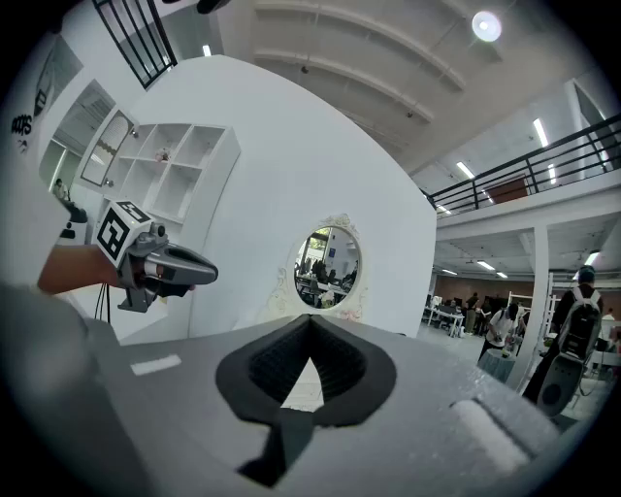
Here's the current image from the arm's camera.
Question: Depth of the surface at (380, 209) from the viewer?
Answer: 105.9 cm

Question: What's the range from the camera to the surface at (255, 289)?
Answer: 87.2 cm

Question: Determine whether the surface at (348, 249) is located at a distance greater than 200 cm from the camera.
Answer: no

